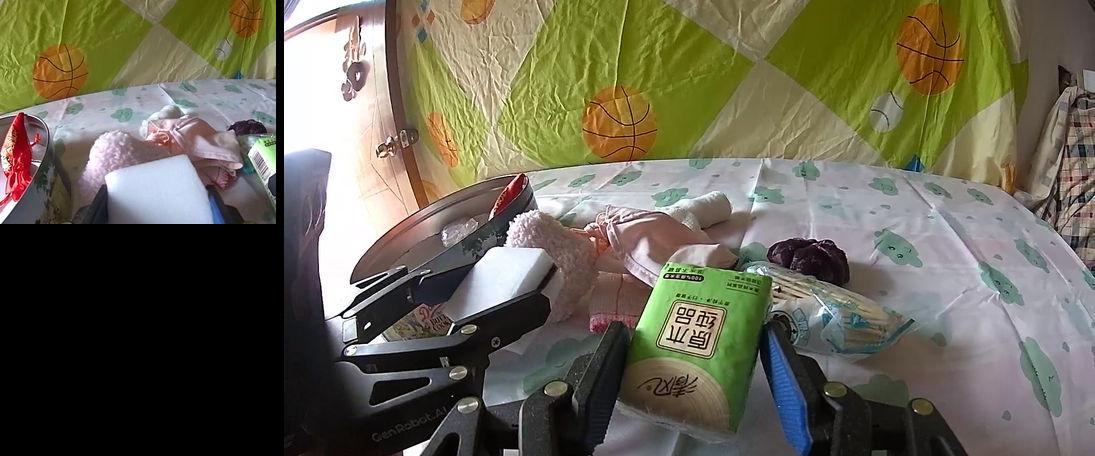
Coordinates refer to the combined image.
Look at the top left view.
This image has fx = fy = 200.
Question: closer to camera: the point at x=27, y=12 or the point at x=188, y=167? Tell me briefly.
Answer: Going with the point at x=188, y=167.

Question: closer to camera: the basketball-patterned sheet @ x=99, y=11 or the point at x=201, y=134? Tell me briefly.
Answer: Going with the point at x=201, y=134.

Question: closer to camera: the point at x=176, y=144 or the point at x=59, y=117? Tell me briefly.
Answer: Going with the point at x=176, y=144.

